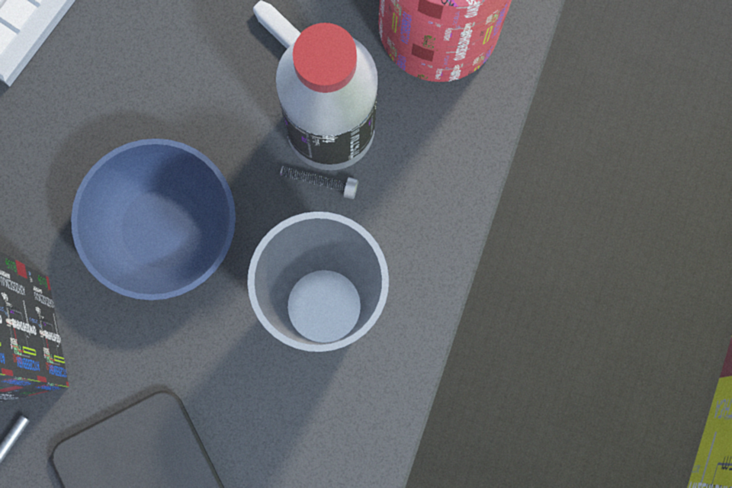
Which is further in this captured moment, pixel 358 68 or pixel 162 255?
pixel 162 255

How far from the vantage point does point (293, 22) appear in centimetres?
72.0

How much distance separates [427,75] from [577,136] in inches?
30.86

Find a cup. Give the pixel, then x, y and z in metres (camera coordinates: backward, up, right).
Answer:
(318, 281), at (-0.692, -0.021, -0.027)

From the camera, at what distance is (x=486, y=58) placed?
0.705m

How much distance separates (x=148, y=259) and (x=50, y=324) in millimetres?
64

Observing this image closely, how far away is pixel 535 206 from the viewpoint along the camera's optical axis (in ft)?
4.721

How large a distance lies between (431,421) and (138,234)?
0.760m

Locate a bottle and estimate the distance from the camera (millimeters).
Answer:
[328,97], 593 millimeters

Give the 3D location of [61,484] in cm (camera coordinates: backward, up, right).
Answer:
(-67.1, -13.0, -16.5)

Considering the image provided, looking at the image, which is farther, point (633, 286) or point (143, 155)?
point (633, 286)

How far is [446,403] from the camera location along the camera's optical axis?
1402mm

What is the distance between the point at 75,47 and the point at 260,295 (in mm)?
218

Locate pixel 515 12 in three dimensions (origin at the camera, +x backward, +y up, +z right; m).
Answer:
(-0.722, 0.135, 0.087)

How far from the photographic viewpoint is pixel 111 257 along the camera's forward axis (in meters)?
0.685

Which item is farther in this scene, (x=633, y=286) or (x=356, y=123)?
(x=633, y=286)

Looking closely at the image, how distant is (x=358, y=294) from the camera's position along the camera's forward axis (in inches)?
27.13

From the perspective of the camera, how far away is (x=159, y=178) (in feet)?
2.285

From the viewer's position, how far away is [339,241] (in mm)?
622
